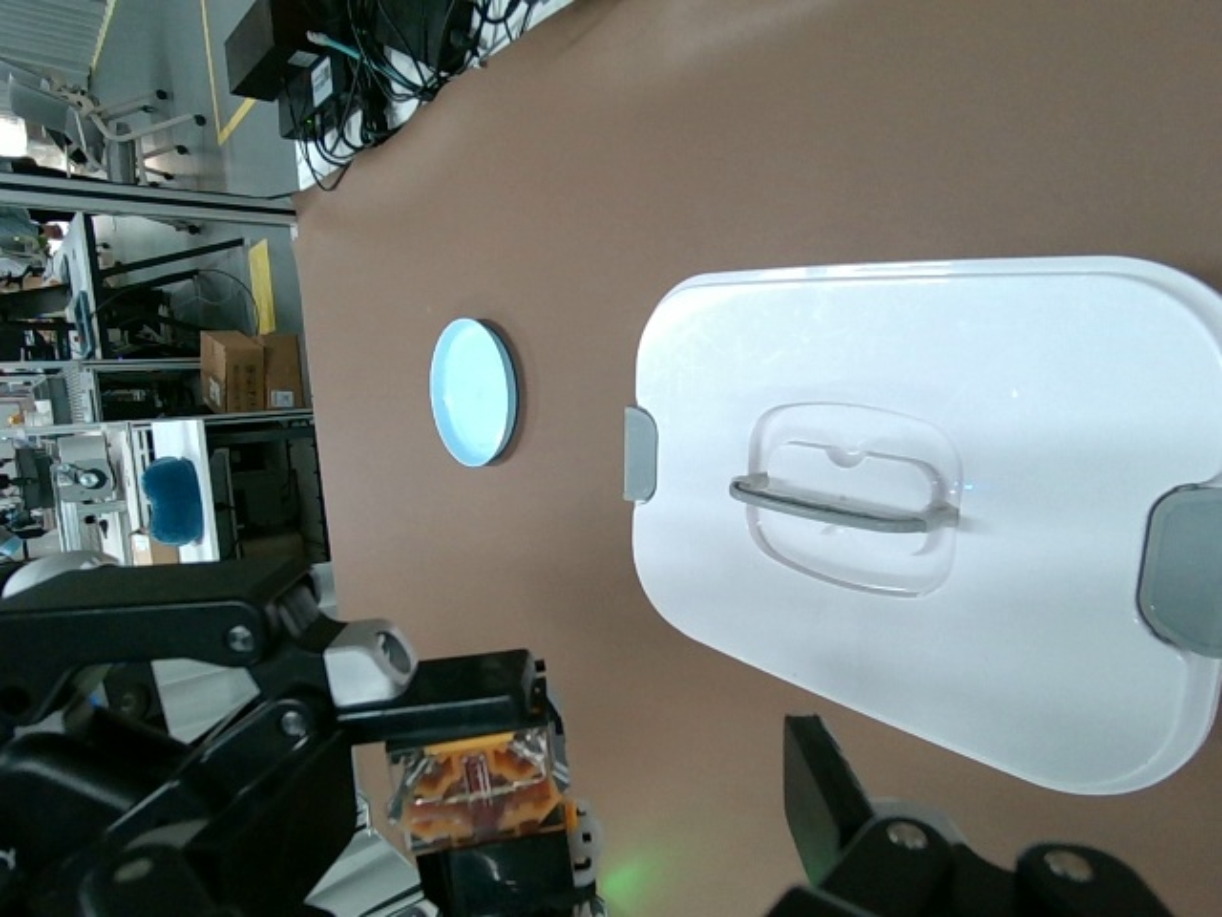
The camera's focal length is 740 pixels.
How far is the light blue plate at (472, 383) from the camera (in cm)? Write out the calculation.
Actual size: about 18.6 cm
Edges: (473, 319), (473, 465)
Size in pixels = 465 - 319 = 146 px
Distance from the camera = focal length * actual size / size in pixels = 740 * 18.6 / 146 = 94.3 cm
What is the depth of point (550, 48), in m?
0.767
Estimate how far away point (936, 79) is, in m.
0.480
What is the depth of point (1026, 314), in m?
0.318
